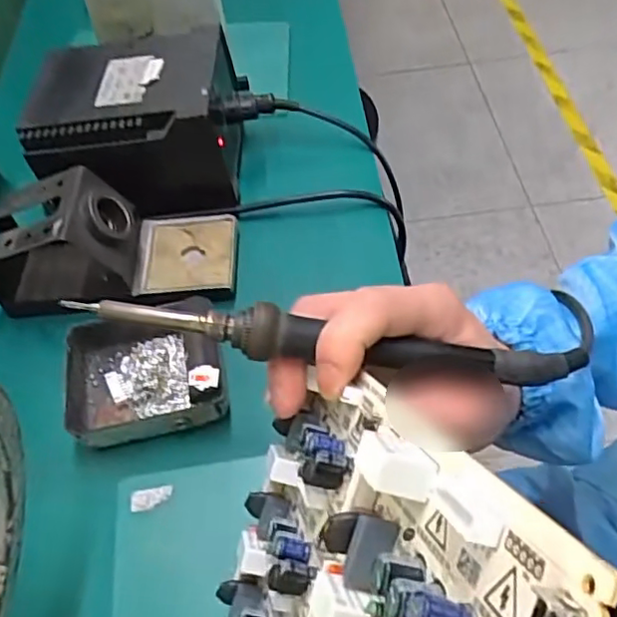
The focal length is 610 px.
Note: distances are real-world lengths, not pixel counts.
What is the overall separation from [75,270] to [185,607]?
0.815 feet

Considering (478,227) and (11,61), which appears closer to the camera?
(11,61)

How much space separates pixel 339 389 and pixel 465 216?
1.288 metres

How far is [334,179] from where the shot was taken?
20.66 inches

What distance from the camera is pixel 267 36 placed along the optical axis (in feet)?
2.126

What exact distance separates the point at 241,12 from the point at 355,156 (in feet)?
3.026

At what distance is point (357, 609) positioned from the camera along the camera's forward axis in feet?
0.519

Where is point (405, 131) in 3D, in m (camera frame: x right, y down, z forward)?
(0.291, -0.533, 1.827)

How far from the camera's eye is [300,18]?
1.328 meters

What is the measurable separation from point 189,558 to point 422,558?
0.705 ft

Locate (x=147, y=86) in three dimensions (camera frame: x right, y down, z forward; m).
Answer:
(-0.114, -0.156, 0.429)

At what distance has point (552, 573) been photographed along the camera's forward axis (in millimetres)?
108

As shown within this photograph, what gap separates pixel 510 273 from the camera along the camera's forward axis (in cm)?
135.4

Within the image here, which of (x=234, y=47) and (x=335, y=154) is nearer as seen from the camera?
(x=335, y=154)

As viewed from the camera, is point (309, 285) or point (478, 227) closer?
point (309, 285)

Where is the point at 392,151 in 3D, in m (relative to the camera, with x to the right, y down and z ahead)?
(0.251, -0.471, 1.820)

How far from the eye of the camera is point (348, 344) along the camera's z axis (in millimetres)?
223

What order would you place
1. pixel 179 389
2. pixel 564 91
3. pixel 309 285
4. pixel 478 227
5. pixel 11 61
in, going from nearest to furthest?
pixel 179 389 → pixel 309 285 → pixel 11 61 → pixel 478 227 → pixel 564 91

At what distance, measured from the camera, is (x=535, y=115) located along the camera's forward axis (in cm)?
169.2

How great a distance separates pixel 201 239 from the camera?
446mm

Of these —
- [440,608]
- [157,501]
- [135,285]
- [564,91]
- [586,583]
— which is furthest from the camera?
[564,91]

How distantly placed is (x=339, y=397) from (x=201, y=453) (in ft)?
0.516

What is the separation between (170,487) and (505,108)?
1666 millimetres
